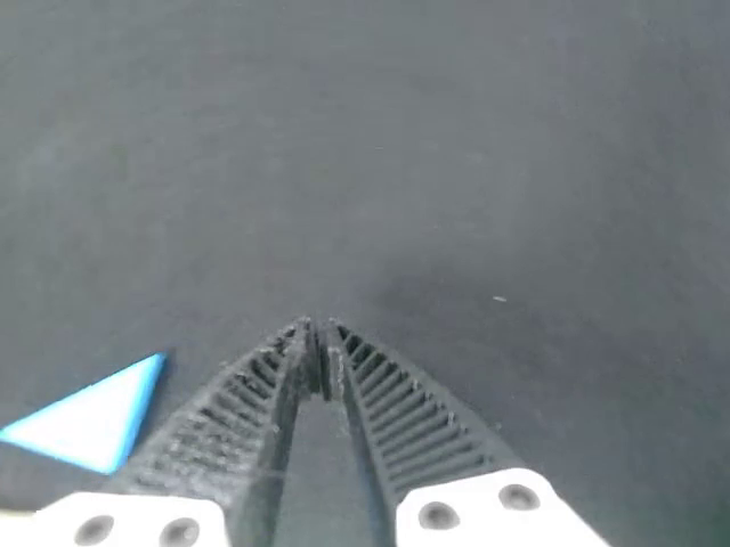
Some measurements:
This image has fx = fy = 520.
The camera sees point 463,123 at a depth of 15.9cm.
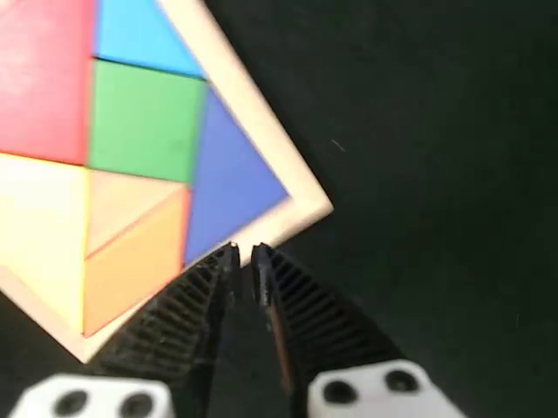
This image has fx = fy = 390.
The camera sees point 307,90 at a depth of 13.6cm.
